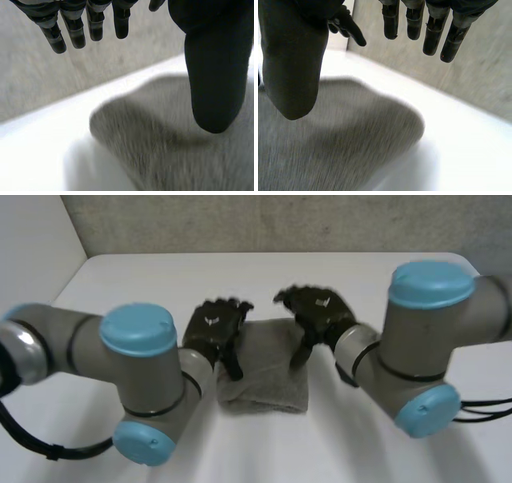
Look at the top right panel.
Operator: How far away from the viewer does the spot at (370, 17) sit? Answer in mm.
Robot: Roughly 778 mm.
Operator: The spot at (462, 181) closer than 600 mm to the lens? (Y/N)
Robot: Y.
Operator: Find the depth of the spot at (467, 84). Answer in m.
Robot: Its depth is about 0.561 m.
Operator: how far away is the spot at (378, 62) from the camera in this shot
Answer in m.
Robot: 0.792 m, roughly.
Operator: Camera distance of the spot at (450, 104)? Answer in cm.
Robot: It's roughly 52.1 cm from the lens.
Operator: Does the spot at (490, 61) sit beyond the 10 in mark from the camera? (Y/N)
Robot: Y.
